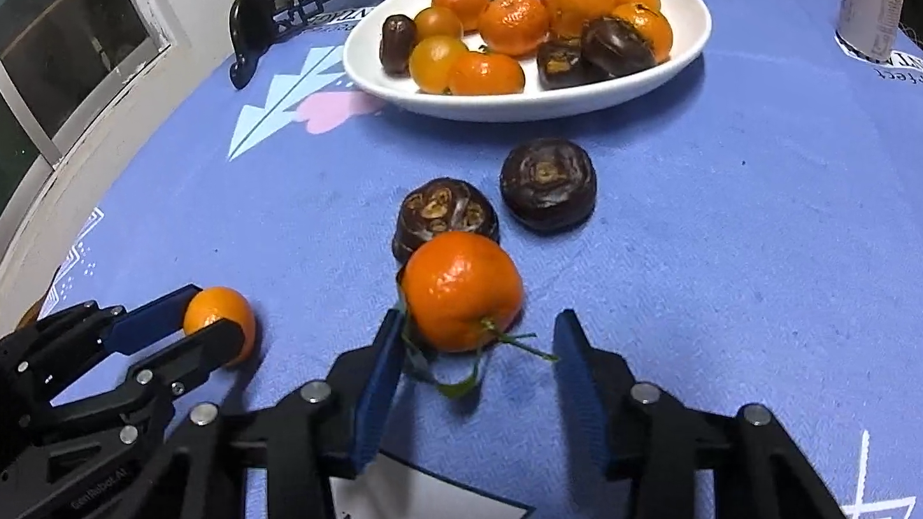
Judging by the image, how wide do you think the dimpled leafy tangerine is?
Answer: About 36 mm.
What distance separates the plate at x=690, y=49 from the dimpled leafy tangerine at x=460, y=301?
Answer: About 166 mm.
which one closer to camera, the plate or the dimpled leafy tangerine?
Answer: The dimpled leafy tangerine.
